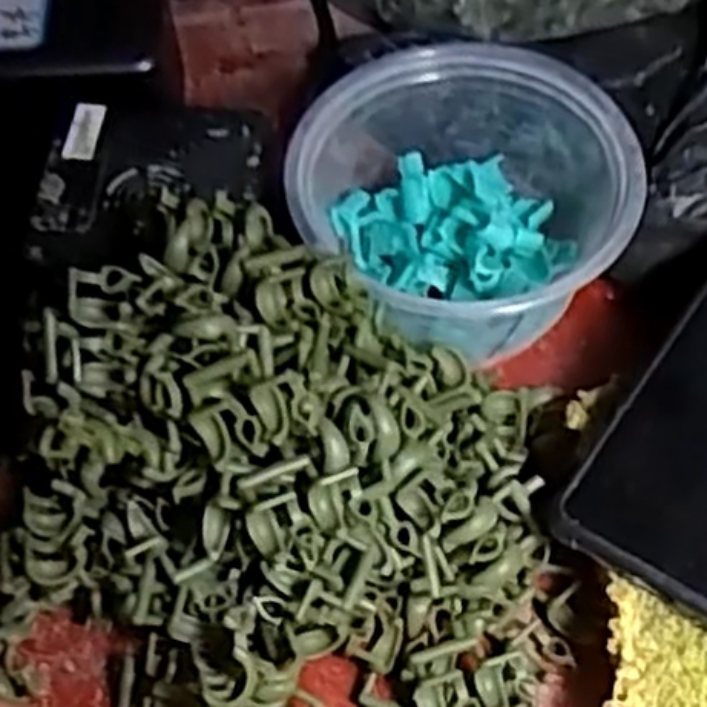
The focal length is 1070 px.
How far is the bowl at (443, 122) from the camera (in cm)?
37.4
